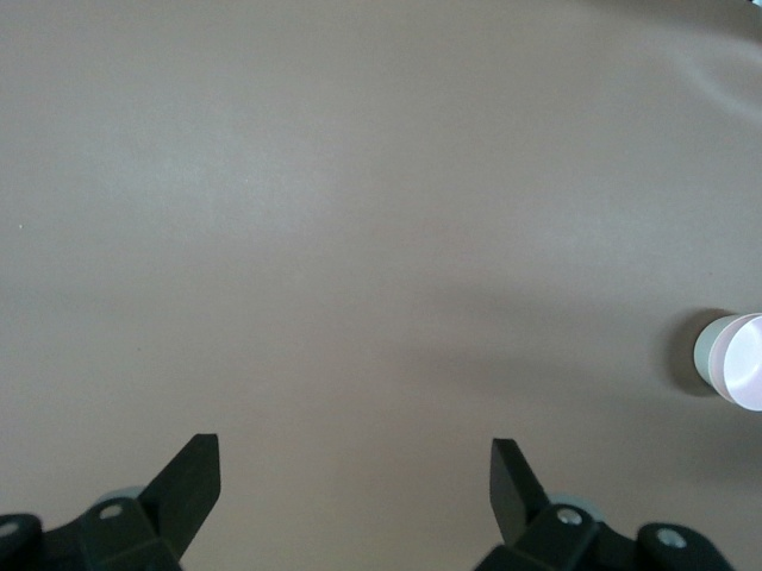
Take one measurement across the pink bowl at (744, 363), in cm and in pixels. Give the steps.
Actual size ≈ 10.3 cm
Edges: (727, 317), (727, 400)
Size in pixels = 400 − 317 = 83 px
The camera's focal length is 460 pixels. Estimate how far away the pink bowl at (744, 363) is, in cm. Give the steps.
Depth = focal length × actual size / size in pixels = 460 × 10.3 / 83 = 57.1 cm
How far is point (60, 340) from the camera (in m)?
0.58
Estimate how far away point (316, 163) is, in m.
0.57
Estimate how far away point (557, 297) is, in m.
0.59
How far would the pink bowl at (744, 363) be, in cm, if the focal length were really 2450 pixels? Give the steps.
Depth = focal length × actual size / size in pixels = 2450 × 10.3 / 83 = 304.0 cm
